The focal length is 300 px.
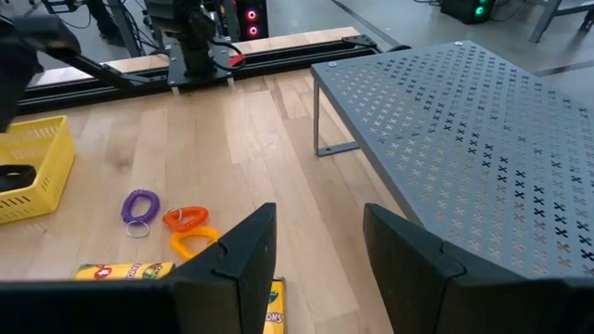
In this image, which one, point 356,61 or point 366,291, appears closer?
point 366,291

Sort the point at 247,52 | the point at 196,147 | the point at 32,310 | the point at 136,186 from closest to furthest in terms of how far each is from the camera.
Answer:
the point at 32,310 → the point at 136,186 → the point at 196,147 → the point at 247,52

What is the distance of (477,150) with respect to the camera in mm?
240

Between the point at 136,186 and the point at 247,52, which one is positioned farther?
the point at 247,52

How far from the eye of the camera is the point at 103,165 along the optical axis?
44.3 cm

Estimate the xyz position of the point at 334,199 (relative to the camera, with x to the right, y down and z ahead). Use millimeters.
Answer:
(49, 44, 381)

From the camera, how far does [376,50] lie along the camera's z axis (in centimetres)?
65.1

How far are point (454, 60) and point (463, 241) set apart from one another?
9.90 inches

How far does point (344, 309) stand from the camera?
0.933 ft

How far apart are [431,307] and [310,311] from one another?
245 millimetres

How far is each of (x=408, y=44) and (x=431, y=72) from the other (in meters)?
2.613

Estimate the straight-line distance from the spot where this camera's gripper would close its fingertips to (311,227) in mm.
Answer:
249

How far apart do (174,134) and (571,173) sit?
1.596 ft

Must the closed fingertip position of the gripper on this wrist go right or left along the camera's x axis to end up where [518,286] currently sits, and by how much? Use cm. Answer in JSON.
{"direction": "right", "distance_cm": 2.1}

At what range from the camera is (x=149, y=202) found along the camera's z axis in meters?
0.388

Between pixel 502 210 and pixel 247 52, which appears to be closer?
pixel 502 210

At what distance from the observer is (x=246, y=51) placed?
68.6 centimetres

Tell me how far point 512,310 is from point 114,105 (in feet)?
2.133

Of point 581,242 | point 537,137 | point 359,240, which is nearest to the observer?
point 581,242

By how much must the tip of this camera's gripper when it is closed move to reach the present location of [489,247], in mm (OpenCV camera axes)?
(105, 31, 69)

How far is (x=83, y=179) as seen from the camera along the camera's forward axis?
424 millimetres

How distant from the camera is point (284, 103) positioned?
0.546 metres

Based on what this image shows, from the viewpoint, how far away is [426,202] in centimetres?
20.4

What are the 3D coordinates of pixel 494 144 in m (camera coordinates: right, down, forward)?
(0.162, -0.017, 0.245)

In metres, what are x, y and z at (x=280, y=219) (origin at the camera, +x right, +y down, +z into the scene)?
(-0.018, 0.065, 0.362)

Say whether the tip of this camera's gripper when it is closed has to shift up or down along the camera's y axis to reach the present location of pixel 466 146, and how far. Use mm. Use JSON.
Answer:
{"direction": "up", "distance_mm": 34}

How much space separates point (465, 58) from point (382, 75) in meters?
0.108
